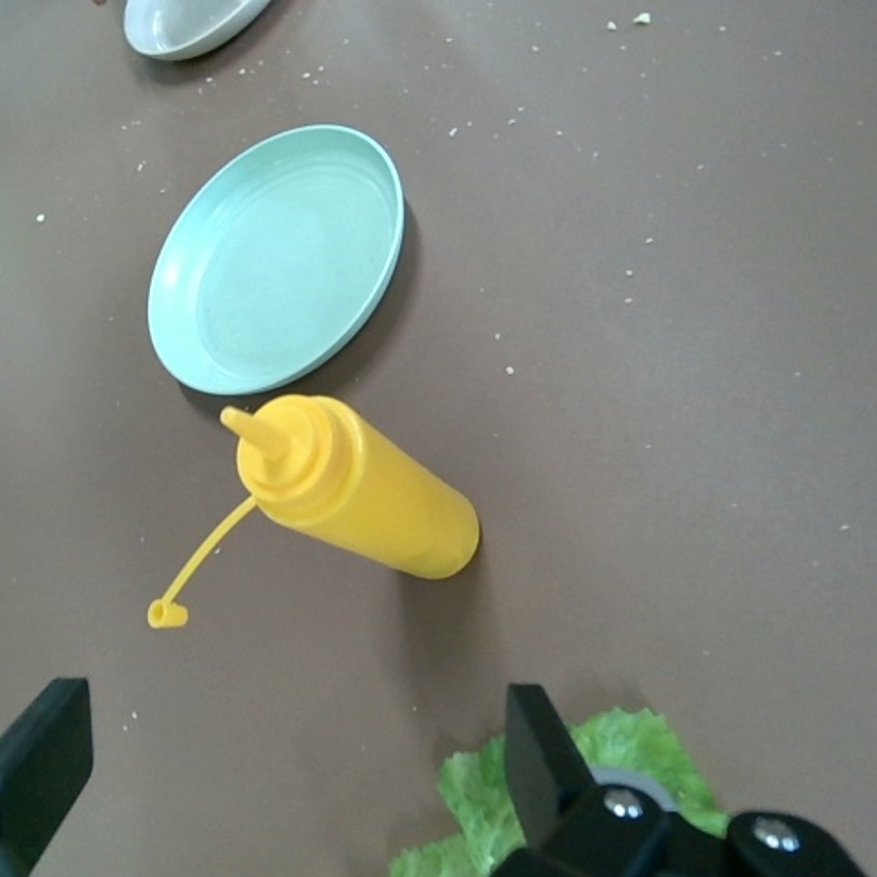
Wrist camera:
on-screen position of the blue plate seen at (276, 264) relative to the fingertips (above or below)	Above.
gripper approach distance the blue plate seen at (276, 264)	337 millimetres.
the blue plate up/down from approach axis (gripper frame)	Up 143 millimetres.
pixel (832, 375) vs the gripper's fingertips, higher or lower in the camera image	Higher.
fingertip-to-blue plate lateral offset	Left 37 millimetres.
